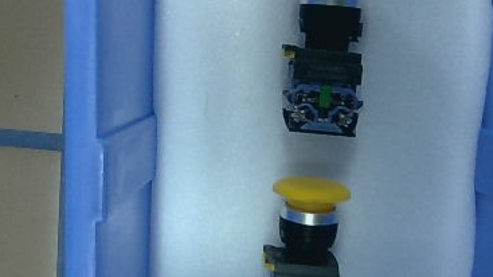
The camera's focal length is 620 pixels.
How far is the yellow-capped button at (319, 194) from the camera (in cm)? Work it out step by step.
Real size ≈ 3.4 cm
Edges: (278, 194), (349, 194)
Apparent size = 349 - 278 = 71 px
Distance = focal length * real size / apparent size = 620 * 3.4 / 71 = 29.7 cm
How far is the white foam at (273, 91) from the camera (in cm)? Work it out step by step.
Real size ≈ 16.8 cm
Edges: (155, 88), (482, 98)
Apparent size = sqrt((482 - 155)^2 + (98 - 88)^2) = 327 px
Distance = focal length * real size / apparent size = 620 * 16.8 / 327 = 31.9 cm
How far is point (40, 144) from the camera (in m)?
0.352
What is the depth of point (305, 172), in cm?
32.5
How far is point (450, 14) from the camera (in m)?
0.314
